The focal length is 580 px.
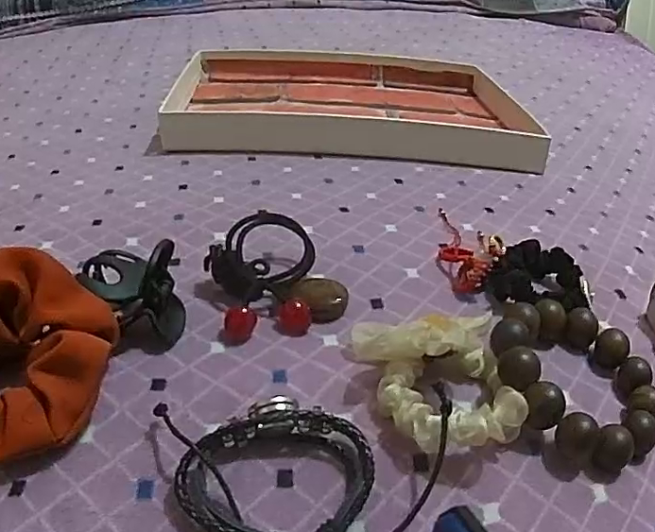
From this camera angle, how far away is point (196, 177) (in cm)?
42.8

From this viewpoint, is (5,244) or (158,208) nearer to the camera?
(5,244)

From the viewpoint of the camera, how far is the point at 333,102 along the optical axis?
59.8cm

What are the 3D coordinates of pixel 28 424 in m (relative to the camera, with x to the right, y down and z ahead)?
(-0.111, 0.059, 0.192)

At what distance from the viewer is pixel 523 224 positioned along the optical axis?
0.39 metres

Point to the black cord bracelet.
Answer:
(273, 479)

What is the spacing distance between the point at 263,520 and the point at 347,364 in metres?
0.09

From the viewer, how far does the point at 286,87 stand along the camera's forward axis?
63.7cm

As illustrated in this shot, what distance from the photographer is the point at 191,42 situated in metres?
0.85

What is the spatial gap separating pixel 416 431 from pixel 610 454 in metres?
0.09

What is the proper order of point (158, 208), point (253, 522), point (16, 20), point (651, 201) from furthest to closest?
point (16, 20) → point (651, 201) → point (158, 208) → point (253, 522)

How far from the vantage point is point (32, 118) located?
0.56 meters

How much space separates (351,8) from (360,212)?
96.1 centimetres

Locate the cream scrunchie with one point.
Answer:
(446, 383)

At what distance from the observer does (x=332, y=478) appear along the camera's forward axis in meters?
0.21

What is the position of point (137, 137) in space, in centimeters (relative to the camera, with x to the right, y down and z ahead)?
(-16.8, -12.1, 50.4)

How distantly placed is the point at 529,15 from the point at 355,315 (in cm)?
134.2

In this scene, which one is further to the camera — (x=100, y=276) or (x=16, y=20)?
(x=16, y=20)

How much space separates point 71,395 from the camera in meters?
0.20
